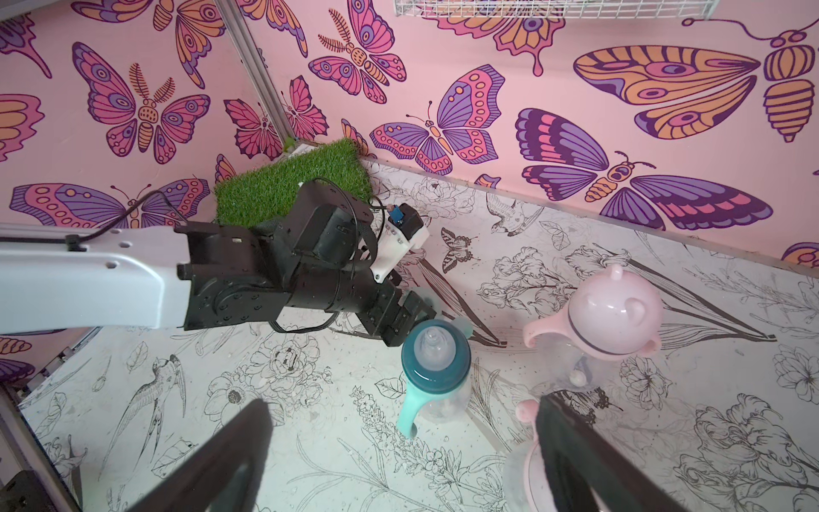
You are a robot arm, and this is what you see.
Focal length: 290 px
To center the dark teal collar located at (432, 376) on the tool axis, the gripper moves 0.03 meters to the right and 0.13 meters down.
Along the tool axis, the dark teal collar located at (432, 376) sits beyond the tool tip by 0.13 meters.
